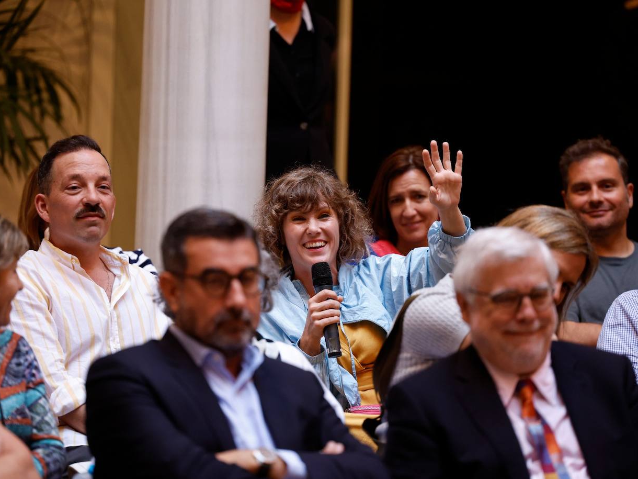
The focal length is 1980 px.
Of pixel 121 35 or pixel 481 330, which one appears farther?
pixel 121 35

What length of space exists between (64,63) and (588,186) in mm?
3453

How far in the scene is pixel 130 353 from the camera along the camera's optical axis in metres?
4.24

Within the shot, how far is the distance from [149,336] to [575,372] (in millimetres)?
2325

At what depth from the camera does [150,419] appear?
4.01 metres

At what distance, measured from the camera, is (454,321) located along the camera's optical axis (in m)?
4.80

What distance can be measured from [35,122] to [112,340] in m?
3.19

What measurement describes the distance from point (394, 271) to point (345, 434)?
9.10ft

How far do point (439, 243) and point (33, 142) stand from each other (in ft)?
15.0

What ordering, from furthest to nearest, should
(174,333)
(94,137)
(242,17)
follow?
1. (94,137)
2. (242,17)
3. (174,333)

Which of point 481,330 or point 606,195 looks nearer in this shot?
point 481,330

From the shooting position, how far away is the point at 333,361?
658cm

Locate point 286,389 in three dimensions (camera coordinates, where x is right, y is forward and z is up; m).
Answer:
(-0.07, 4.45, -0.34)

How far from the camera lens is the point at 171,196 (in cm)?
822

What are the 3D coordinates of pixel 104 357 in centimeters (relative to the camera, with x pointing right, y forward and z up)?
(-46, 426, -25)

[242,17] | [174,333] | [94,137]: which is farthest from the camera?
[94,137]

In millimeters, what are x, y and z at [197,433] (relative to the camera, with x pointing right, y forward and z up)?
(-253, 4128, -405)

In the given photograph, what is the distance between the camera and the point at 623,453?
4460mm

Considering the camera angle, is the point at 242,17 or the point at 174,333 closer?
the point at 174,333

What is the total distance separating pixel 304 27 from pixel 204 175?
2075 millimetres

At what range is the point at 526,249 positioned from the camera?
4.45 metres

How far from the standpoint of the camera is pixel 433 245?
6724 millimetres

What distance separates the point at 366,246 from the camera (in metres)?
7.52
